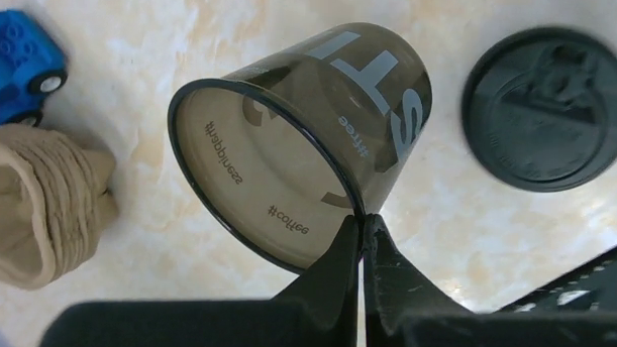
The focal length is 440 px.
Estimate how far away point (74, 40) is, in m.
0.33
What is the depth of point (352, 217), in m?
0.14
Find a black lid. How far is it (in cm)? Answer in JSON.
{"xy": [547, 95], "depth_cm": 22.4}
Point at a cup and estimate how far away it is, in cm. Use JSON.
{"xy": [328, 95], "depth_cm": 13.8}
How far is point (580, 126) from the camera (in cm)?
22.3
